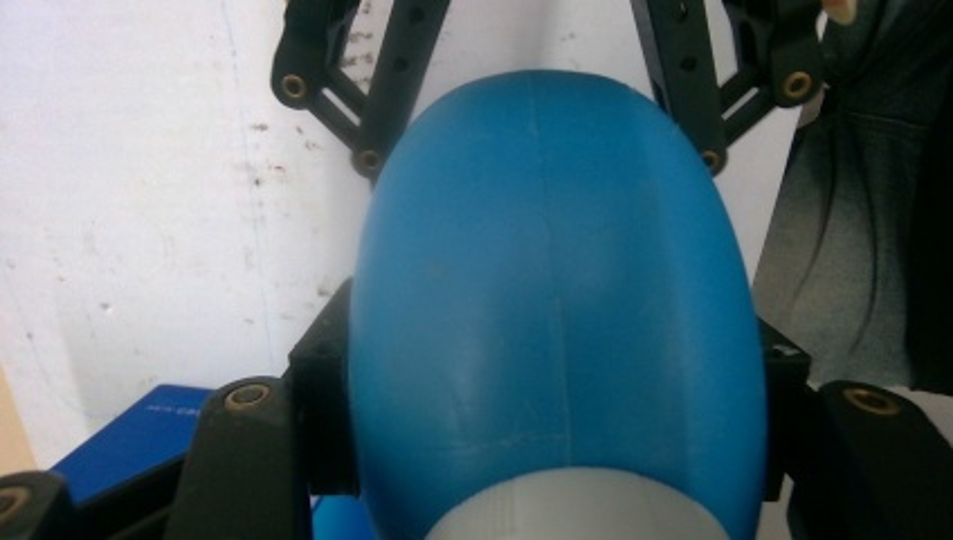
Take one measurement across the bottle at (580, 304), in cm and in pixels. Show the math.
Physical size: about 5.8 cm
Edges: (351, 304), (751, 304)
Size in the image = 751 - 351 = 400 px
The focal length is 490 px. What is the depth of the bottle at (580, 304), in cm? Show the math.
Distance = focal length * physical size / size in the image = 490 * 5.8 / 400 = 7.1 cm
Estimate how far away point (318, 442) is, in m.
0.078
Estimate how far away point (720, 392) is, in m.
0.063
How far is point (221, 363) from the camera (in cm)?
33.4
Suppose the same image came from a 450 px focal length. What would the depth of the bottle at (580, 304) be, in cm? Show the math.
Distance = focal length * physical size / size in the image = 450 * 5.8 / 400 = 6.5 cm
